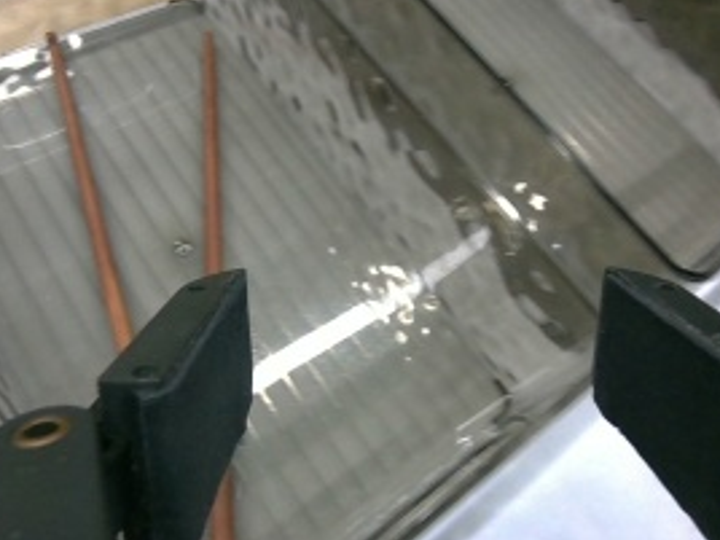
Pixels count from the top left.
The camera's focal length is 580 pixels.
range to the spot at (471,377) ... 23.1 cm
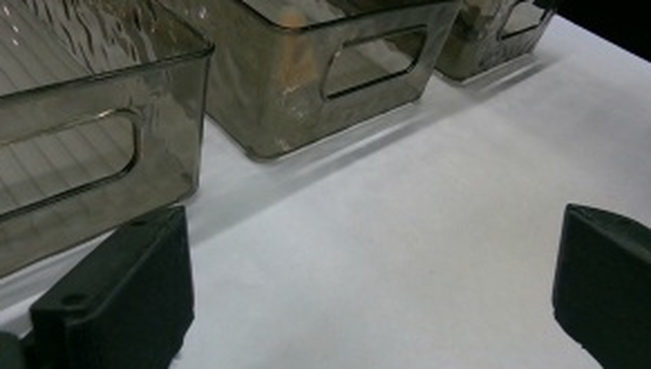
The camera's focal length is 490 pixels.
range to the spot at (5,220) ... 16.0 cm
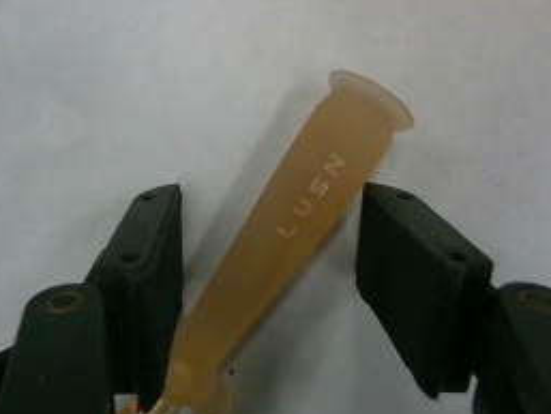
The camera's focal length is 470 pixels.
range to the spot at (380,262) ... 8.8 cm
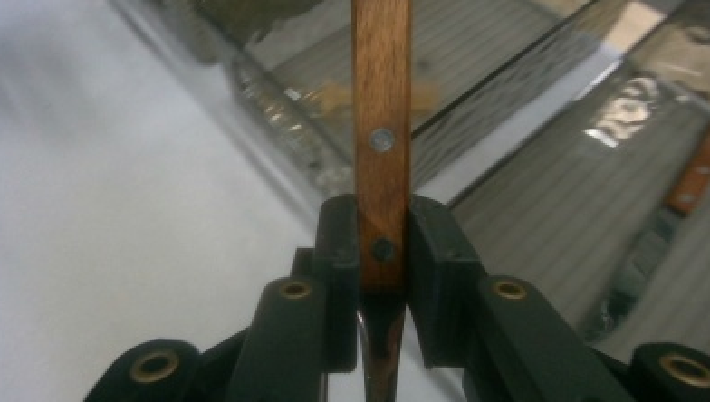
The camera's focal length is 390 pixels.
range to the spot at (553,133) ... 20.8 cm
